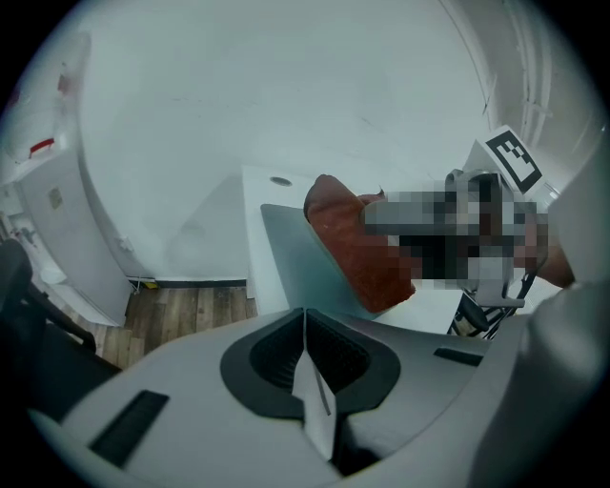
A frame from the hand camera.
est. distance the notebook near (299, 257) to the point at (246, 167): 417mm
spatial distance the point at (191, 316) to the point at (357, 250): 1017mm
direct distance the point at (217, 149)–the point at (379, 309): 603mm
point-to-point distance the point at (225, 272)–the point at (244, 172): 630mm
nearest to cam (the point at (379, 309)|the notebook near (299, 257)): The point at (379, 309)
the point at (357, 250) distance from viewpoint: 135mm
range to the point at (225, 272): 789mm
